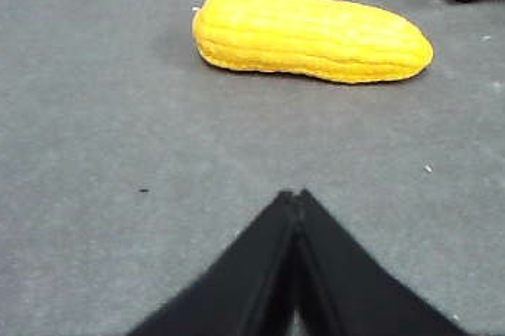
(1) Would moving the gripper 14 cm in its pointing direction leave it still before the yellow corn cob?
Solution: Yes
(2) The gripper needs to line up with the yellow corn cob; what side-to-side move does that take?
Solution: Should be 1.8 cm to the left.
